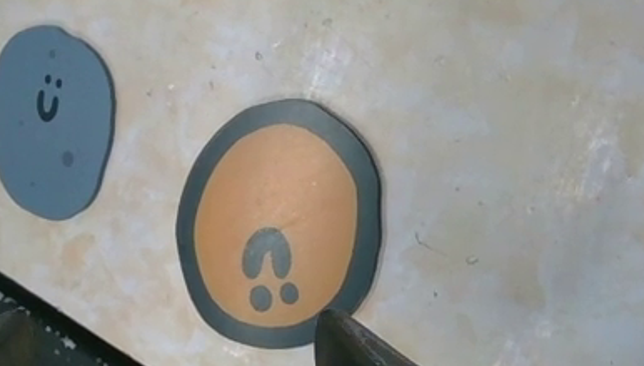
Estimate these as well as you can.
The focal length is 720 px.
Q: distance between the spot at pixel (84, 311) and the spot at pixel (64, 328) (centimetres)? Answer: Roughly 1.7 centimetres in a straight line.
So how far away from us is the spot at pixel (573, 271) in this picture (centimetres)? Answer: Around 21.7 centimetres.
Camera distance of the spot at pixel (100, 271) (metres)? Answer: Roughly 0.301 metres.
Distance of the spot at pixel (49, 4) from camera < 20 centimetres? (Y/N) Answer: N
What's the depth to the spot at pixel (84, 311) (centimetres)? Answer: Approximately 30.7 centimetres.
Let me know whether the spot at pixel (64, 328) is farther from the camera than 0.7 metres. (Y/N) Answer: N
